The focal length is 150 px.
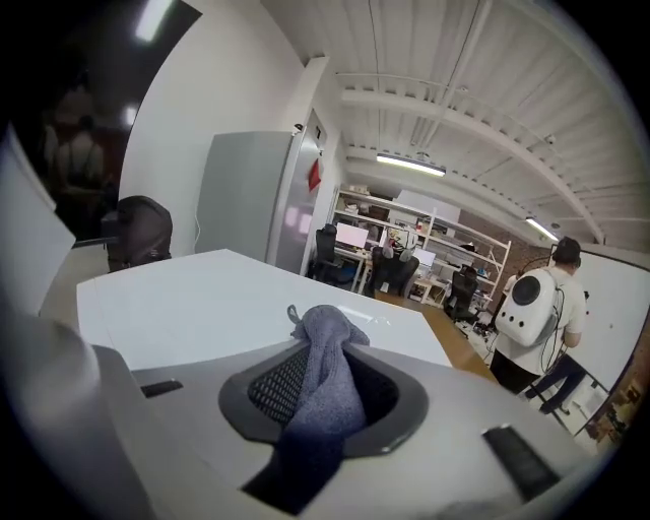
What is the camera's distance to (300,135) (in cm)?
52.8

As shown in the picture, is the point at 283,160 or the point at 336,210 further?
the point at 336,210

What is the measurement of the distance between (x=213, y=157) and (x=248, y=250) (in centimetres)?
54.1

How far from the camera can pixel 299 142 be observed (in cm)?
53.6

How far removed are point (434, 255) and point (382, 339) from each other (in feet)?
8.395

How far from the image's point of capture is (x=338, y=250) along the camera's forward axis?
2.676 m

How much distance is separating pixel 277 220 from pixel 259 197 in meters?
0.143

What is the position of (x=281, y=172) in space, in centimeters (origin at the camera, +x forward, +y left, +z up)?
(58.4, 19.1, 37.9)

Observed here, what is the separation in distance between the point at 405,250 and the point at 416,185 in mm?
2260

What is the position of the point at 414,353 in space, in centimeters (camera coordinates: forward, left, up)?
(15.8, -11.0, -11.6)

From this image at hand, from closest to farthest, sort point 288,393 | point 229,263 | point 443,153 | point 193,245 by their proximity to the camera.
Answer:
point 288,393 → point 229,263 → point 193,245 → point 443,153

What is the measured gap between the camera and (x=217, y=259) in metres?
0.273

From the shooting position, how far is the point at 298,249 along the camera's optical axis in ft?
3.224

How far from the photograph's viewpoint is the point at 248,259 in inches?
12.65

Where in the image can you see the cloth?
(327, 381)

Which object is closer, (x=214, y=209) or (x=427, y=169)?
(x=214, y=209)

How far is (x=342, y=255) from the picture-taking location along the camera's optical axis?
280.4cm

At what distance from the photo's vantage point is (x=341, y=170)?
294.0 cm
